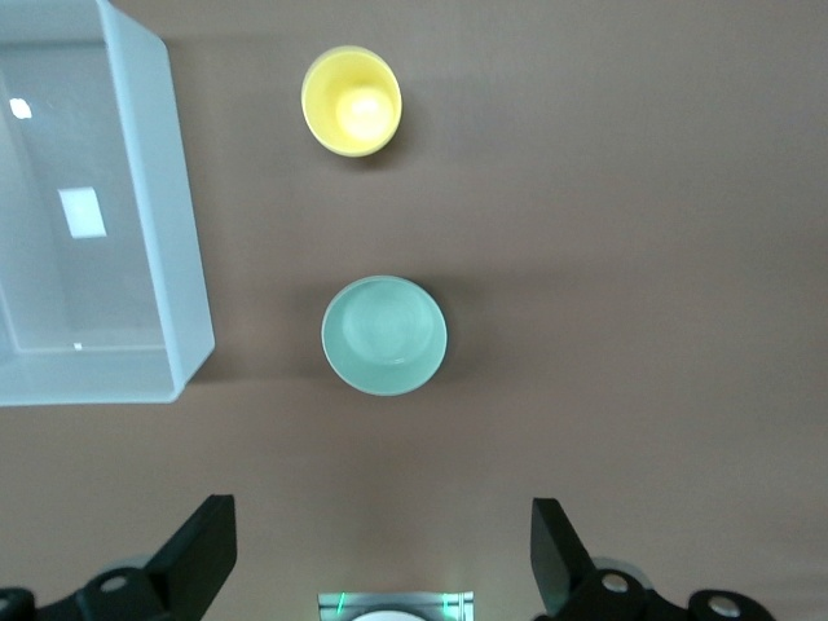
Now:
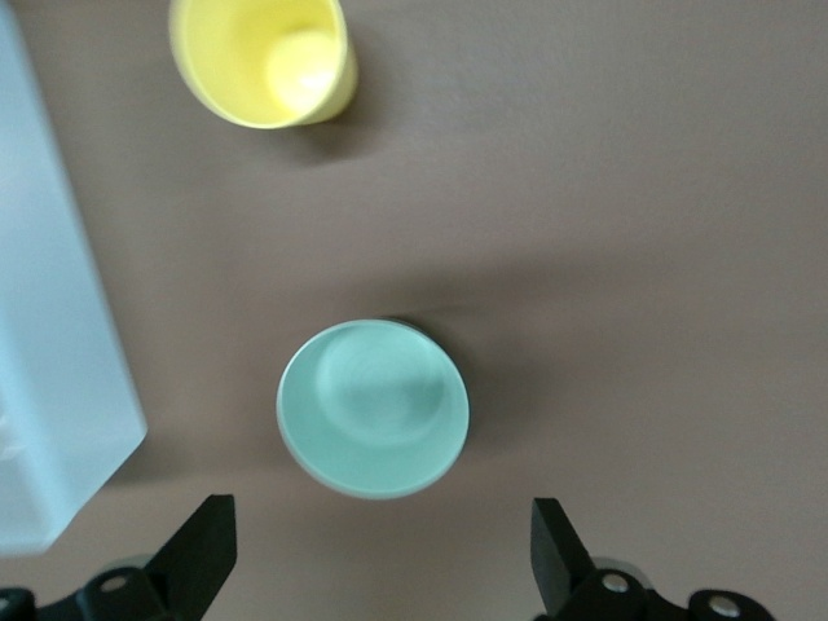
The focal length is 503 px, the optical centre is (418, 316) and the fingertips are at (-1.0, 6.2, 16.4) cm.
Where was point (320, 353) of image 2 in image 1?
[350, 297]
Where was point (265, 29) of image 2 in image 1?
[344, 82]
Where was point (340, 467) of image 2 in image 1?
[353, 374]
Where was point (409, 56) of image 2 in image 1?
[431, 112]
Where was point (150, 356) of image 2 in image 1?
[226, 290]
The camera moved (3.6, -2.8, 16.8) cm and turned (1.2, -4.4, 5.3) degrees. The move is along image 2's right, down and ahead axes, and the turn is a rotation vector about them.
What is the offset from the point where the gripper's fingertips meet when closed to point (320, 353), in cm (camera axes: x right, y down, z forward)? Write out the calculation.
In image 1: (350, 297)
Lens distortion: small
Corrected for the turn = (350, 297) rotated by (-1.2, 4.4, -5.3) degrees = (388, 312)
Parallax in x = 388 - 320 = 68 px
Pixels from centre = 388 - 418 = -30 px
Depth = (focal length × move right - pixels from centre × move ahead) / parallax = (503 × 3.6 - (-30) × 16.8) / 68 = (1810.8 - (-504)) / 68 = 2314.8 / 68 = 34.0 cm
Right of the camera = (x - centre x) × depth / focal length = (320 - 418) × 34.0 / 503 = -6.6 cm
Down from the camera = (y - centre y) × depth / focal length = (353 - 316) × 34.0 / 503 = 2.5 cm
From the fingertips = (right, down, depth) - fingertips = (-6.6, 2.5, 34.0) - (-1.0, 6.2, 16.4) = (-5.6, -3.7, 17.6) cm
Between the fingers? no
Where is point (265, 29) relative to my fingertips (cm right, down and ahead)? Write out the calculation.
In image 1: (344, 82)
Lens distortion: small
Corrected for the turn = (344, 82) rotated by (-1.2, 4.4, -5.3) degrees = (363, 103)
Parallax in x = 363 - 265 = 98 px
Pixels from centre = 363 - 418 = -55 px
Depth = (focal length × move right - pixels from centre × move ahead) / parallax = (503 × 3.6 - (-55) × 16.8) / 98 = (1810.8 - (-924)) / 98 = 2734.8 / 98 = 27.9 cm
Right of the camera ≈ -8.5 cm
Down from the camera ≈ -16.1 cm
From the fingertips = (right, down, depth) - fingertips = (-8.5, -16.1, 27.9) - (-1.0, 6.2, 16.4) = (-7.5, -22.3, 11.5) cm
Between the fingers? no
